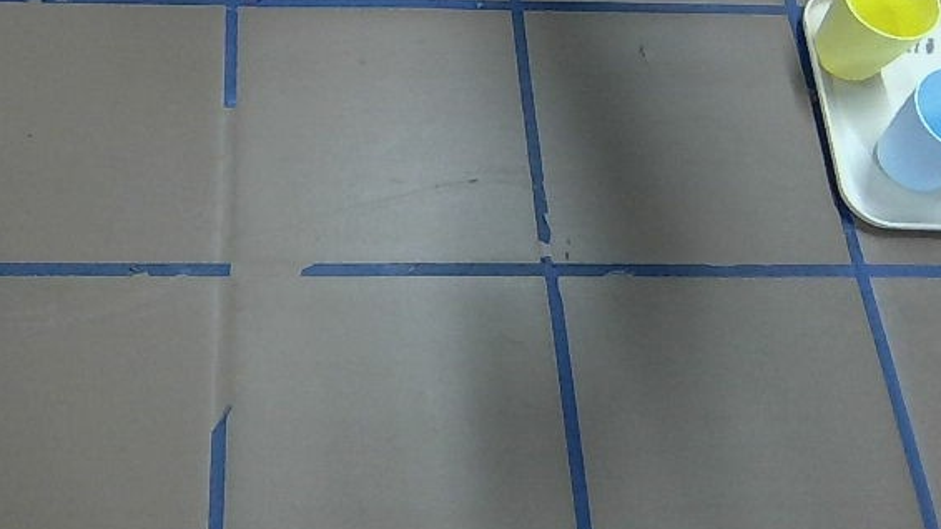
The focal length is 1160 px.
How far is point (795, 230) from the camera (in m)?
0.89
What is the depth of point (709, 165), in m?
0.92
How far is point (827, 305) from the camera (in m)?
0.86
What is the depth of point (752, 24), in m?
0.98
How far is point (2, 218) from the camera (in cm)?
86.3
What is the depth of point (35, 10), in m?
0.95
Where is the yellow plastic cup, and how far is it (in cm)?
(880, 10), 94.6 cm
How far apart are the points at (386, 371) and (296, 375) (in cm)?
6.4
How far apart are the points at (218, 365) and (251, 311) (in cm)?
4.4
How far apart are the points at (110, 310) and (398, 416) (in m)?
0.22
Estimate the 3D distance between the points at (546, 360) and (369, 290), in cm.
13.5
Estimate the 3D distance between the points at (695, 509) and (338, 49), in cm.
43.0
